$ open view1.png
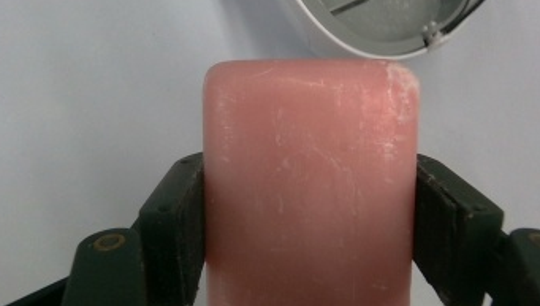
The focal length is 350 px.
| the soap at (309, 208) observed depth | 79 millimetres. |
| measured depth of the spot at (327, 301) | 81 millimetres. |
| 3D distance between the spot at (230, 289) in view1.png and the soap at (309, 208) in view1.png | 28 millimetres. |
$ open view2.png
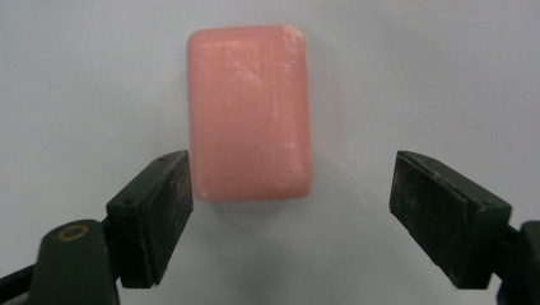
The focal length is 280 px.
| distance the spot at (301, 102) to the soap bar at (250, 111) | 21 millimetres. |
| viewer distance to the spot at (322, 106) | 142 millimetres. |
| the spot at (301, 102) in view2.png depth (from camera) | 115 millimetres. |
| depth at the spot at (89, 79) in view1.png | 175 millimetres. |
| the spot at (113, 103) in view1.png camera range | 174 millimetres. |
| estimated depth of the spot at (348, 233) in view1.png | 79 millimetres. |
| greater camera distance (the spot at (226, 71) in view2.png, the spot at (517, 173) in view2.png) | The spot at (517, 173) in view2.png. |
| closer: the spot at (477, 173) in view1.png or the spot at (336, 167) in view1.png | The spot at (336, 167) in view1.png. |
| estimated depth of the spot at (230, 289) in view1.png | 83 millimetres. |
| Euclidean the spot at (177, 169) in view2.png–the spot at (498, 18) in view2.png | 172 millimetres. |
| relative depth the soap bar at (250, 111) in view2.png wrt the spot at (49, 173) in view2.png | -32 millimetres. |
